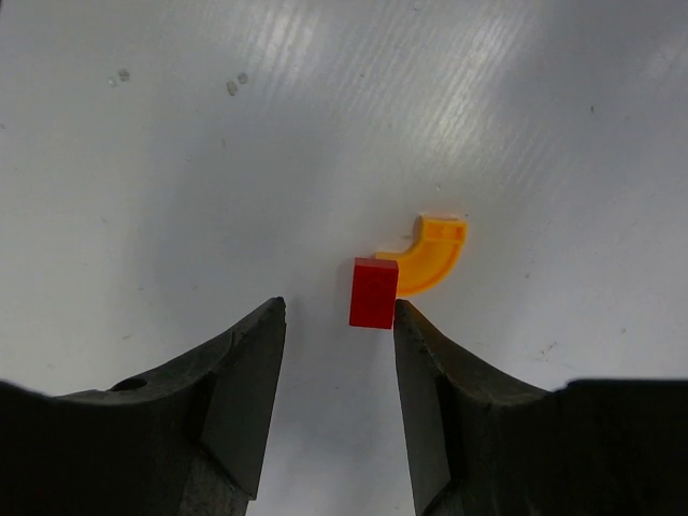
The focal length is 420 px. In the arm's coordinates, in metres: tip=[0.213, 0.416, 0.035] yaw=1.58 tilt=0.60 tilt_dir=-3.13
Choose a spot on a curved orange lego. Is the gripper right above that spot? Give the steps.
Curved orange lego: pixel (428, 260)
Going straight down, the gripper lands at: (340, 288)
Gap right in the image: about 0.034 m
Gap up in the image: about 0.013 m
Image right, in the arm's axes = (cos(yaw), sin(yaw)) = (cos(1.58), sin(1.58)) = (-0.009, 1.000)
Image up, in the arm's axes = (-sin(yaw), cos(yaw)) = (-1.000, -0.009)
Move = gap right * image right + gap up * image up = 0.034 * (-0.009, 1.000) + 0.013 * (-1.000, -0.009) = (-0.013, 0.034) m
Goal = tip + move = (0.213, 0.416) + (-0.013, 0.034) = (0.200, 0.450) m
Length of the move = sqrt((-0.013)^2 + 0.034^2) = 0.036 m
Lined up (within 0.02 m)? 0.036 >= 0.02, so no
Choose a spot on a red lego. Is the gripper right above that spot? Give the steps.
Red lego: pixel (376, 276)
Going straight down, the gripper lands at: (340, 288)
Gap right in the image: about 0.014 m
Gap up in the image: about 0.011 m
Image right, in the arm's axes = (cos(yaw), sin(yaw)) = (cos(1.58), sin(1.58)) = (-0.009, 1.000)
Image up, in the arm's axes = (-sin(yaw), cos(yaw)) = (-1.000, -0.009)
Move = gap right * image right + gap up * image up = 0.014 * (-0.009, 1.000) + 0.011 * (-1.000, -0.009) = (-0.011, 0.014) m
Goal = tip + move = (0.213, 0.416) + (-0.011, 0.014) = (0.202, 0.430) m
Length of the move = sqrt((-0.011)^2 + 0.014^2) = 0.018 m
Lined up (within 0.02 m)? 0.018 < 0.02, so yes
